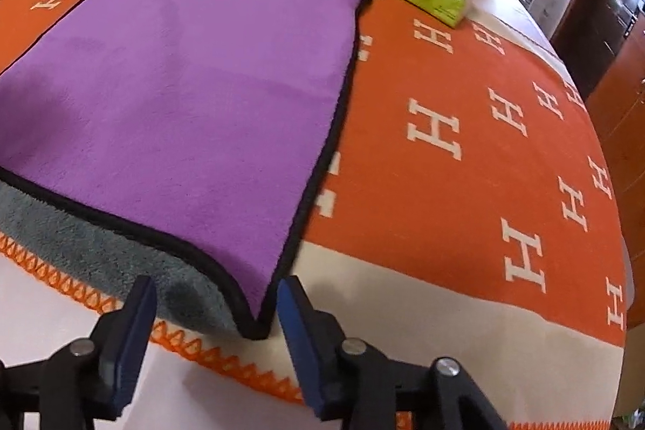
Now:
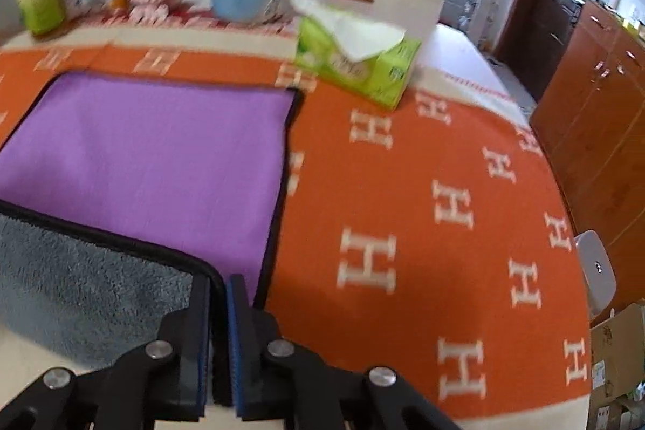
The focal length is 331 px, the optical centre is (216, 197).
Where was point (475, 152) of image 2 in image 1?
[527, 82]
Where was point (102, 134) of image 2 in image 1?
out of view
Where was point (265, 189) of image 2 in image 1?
[338, 51]
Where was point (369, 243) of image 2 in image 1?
[435, 114]
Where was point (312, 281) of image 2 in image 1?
[384, 131]
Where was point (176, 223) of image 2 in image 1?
[251, 62]
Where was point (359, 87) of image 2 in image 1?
[422, 2]
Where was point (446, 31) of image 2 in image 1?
out of view
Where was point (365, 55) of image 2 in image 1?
out of view
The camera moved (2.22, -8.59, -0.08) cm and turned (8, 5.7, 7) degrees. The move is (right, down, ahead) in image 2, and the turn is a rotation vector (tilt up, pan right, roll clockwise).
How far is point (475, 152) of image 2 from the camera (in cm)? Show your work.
In image 1: (527, 82)
Lens distortion: too large to triangulate
Estimated depth ≈ 28.5 cm
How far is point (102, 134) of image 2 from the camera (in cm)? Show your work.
In image 1: out of view, so can't triangulate
Estimated depth ≈ 30.0 cm
